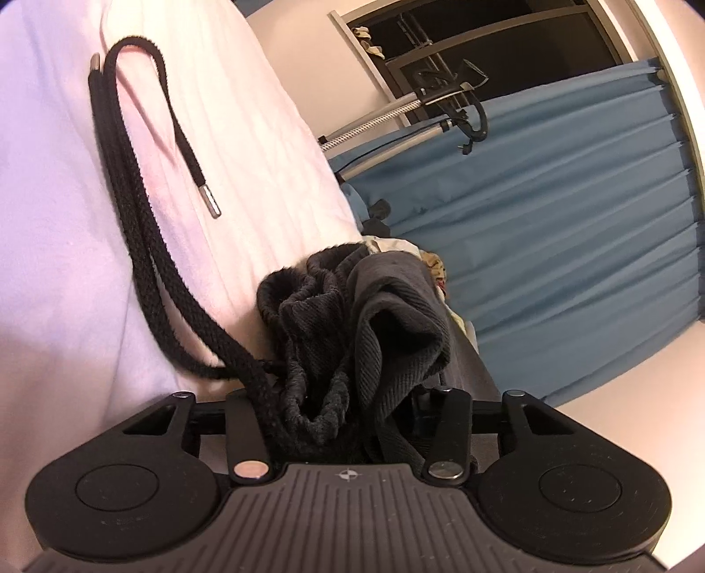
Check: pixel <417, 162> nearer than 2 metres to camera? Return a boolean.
True
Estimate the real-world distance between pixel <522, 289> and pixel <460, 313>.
0.33 metres
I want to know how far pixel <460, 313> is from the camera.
1.55 metres
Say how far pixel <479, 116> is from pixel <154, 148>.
1.11 metres
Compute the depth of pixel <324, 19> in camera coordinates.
1.14 metres
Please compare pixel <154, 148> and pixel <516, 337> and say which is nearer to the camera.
Pixel <154, 148>
